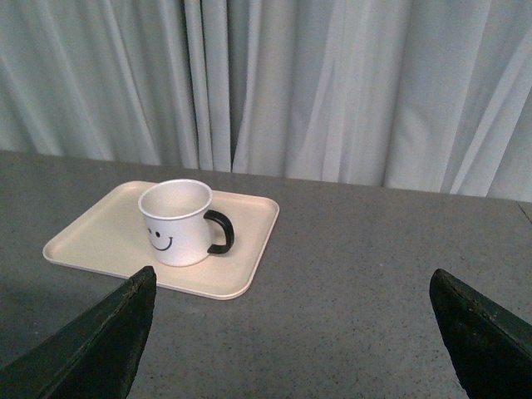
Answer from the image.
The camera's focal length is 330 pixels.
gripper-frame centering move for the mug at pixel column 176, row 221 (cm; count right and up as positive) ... -11.3, -14.0
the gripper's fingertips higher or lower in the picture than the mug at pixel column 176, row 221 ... lower
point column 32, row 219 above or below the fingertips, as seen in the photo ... above
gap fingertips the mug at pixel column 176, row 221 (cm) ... 30.4
